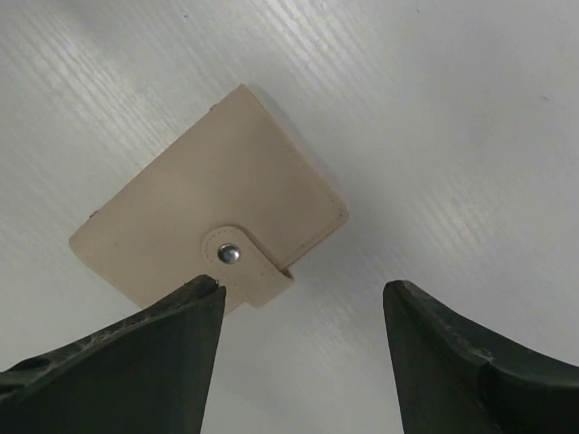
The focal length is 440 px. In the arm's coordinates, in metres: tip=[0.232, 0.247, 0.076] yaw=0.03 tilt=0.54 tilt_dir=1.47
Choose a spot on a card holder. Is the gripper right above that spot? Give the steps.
Card holder: at (208, 206)
Going straight down, the gripper lands at: (292, 224)
Gap right in the image: about -0.039 m
Gap up in the image: about 0.010 m
Image right, in the arm's axes = (cos(yaw), sin(yaw)) = (cos(0.03), sin(0.03)) = (1.000, 0.030)
Image up, in the arm's axes = (-sin(yaw), cos(yaw)) = (-0.030, 1.000)
Move = gap right * image right + gap up * image up = -0.039 * (1.000, 0.030) + 0.010 * (-0.030, 1.000) = (-0.039, 0.009) m
New position = tip + move = (0.232, 0.247) + (-0.039, 0.009) = (0.193, 0.256) m
Length of the move = sqrt((-0.039)^2 + 0.009^2) = 0.040 m
Lined up (within 0.02 m)? 0.040 >= 0.02, so no
